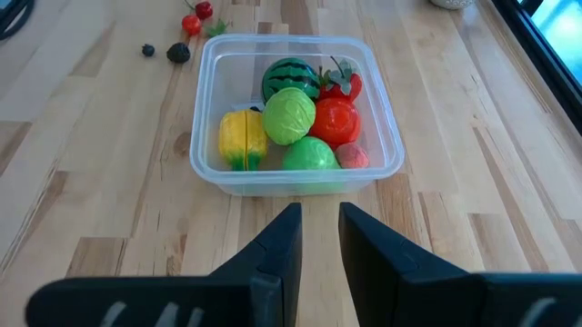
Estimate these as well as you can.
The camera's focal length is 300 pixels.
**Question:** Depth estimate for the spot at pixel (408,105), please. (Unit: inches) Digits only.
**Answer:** 14.7

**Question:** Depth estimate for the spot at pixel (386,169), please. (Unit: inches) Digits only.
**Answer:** 9.1

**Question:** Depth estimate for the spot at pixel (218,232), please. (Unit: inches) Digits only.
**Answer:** 10.4

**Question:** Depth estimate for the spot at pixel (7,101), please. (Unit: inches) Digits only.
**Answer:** 12.5

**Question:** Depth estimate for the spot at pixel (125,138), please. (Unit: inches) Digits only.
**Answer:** 12.1

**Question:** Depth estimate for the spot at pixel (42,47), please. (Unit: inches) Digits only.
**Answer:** 14.4

